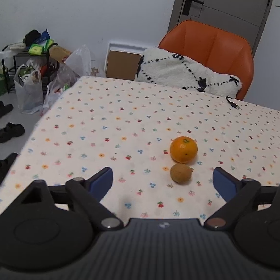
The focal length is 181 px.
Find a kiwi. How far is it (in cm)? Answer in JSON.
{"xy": [180, 173], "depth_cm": 20.8}
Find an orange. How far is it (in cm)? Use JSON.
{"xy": [183, 149], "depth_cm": 22.8}
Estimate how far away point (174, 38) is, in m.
0.759
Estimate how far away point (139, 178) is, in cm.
21.0
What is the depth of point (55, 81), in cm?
130.0
